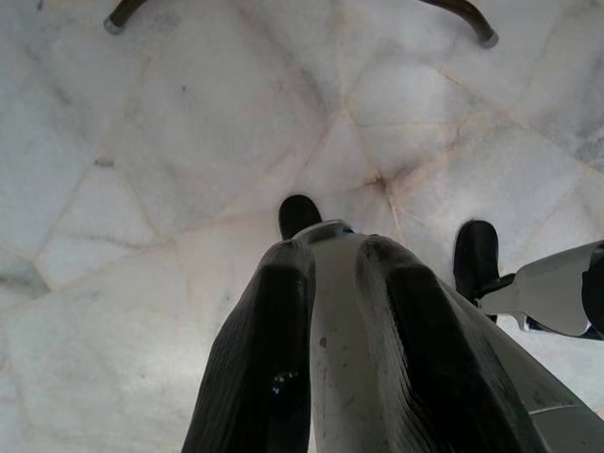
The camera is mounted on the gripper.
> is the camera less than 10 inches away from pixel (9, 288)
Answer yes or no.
no
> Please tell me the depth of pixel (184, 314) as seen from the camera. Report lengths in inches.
25.8 inches
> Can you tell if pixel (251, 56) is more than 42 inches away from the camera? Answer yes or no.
no
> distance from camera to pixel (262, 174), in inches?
25.5 inches
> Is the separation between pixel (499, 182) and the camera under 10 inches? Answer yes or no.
no
